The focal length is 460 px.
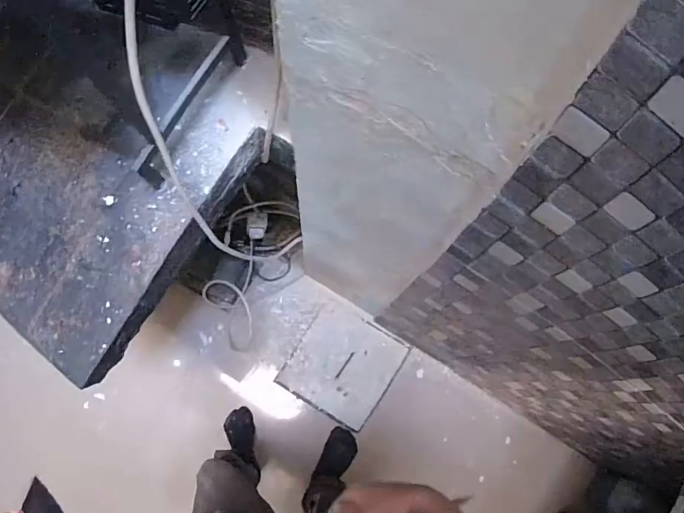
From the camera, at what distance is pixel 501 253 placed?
0.54 metres

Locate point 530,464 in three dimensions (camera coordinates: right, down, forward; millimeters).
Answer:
(631, 635, 1264)

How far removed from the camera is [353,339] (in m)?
1.42

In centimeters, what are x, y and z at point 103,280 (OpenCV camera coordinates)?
(-33.9, 3.3, 59.0)

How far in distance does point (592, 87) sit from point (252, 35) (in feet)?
1.80

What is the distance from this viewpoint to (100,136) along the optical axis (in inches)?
25.02

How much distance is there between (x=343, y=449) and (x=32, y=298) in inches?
38.45

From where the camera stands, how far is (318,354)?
1398mm

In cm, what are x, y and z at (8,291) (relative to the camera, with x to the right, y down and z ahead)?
(-51.7, 5.3, 57.8)

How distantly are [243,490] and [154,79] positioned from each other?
28.92 inches

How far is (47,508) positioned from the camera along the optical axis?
1104mm

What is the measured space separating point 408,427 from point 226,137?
1039 mm

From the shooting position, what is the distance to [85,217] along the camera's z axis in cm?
60.9

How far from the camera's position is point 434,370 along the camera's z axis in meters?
1.36

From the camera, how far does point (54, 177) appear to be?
62.6 centimetres

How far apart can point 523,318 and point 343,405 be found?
2.665 ft

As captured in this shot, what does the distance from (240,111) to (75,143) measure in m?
0.28

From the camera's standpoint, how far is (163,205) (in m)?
0.62
